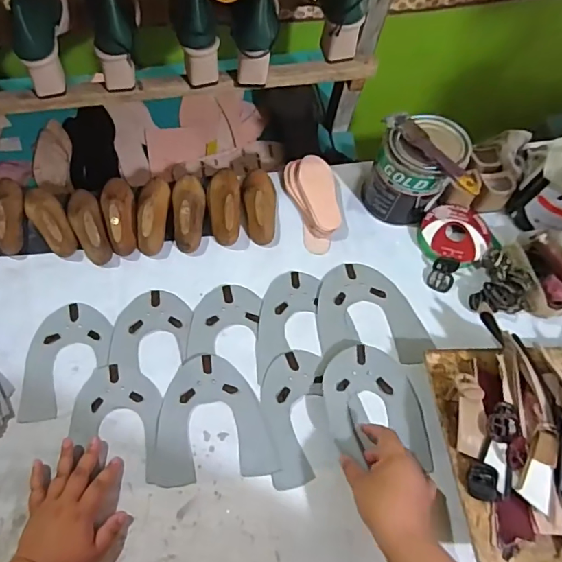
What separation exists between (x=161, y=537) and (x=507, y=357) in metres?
0.481

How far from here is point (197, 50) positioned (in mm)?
680

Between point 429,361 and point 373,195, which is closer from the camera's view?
point 429,361

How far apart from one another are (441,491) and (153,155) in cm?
78.4

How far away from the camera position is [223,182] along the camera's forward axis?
73.9cm

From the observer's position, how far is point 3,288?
2.143 feet

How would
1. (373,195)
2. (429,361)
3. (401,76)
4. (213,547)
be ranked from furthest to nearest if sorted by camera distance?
(401,76) → (373,195) → (429,361) → (213,547)

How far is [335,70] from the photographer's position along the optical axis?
0.791 m

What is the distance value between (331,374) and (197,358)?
18.5cm

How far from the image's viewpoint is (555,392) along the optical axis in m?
0.601

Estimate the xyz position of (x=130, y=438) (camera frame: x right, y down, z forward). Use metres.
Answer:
(-0.202, 0.210, 0.584)

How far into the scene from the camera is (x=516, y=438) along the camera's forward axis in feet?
1.870

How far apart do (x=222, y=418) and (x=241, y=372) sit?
0.068 metres

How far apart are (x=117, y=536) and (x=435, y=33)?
1.315 metres

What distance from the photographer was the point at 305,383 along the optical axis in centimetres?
64.8

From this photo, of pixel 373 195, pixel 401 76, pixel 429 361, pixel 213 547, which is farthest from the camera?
pixel 401 76

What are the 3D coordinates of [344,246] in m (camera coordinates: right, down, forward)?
(0.089, -0.051, 0.749)

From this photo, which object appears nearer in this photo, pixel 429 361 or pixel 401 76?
pixel 429 361

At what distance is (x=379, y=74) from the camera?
1327mm

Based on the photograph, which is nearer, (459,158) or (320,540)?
(320,540)

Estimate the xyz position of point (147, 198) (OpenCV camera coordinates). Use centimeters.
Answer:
(-21.0, -12.6, 70.0)

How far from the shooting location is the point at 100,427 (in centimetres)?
58.6

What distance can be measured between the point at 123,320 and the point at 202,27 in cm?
42.6
